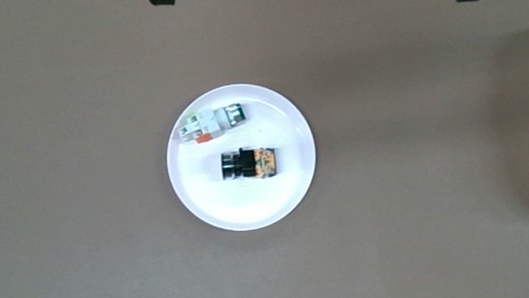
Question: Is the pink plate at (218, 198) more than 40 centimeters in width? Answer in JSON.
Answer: {"estimate": false}

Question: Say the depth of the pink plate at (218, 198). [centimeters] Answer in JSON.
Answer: {"estimate_cm": 59.6}

